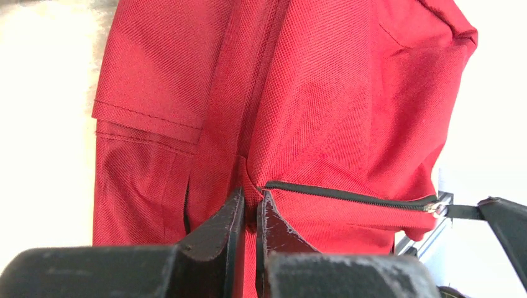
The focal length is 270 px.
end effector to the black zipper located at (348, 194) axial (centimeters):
1.3
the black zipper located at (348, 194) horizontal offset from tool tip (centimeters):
right by 6.0
